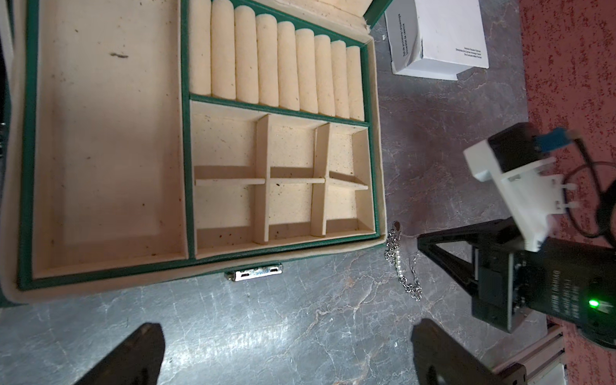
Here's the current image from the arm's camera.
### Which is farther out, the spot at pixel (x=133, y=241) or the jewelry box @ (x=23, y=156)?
the spot at pixel (x=133, y=241)

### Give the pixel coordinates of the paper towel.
no paper towel visible

